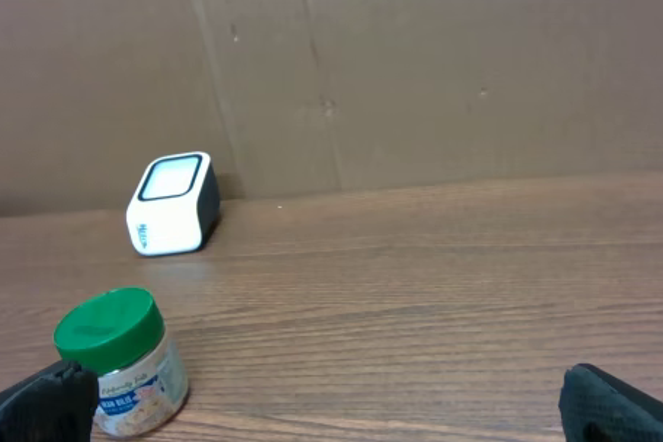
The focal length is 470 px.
**Would the white box-shaped scanner go between two walls 20 centimeters apart?**
Yes

**How far back from the lens is the white box-shaped scanner in cm? Round it.**
55

**What's the distance from my viewpoint to the jar in cm? Round it.**
29

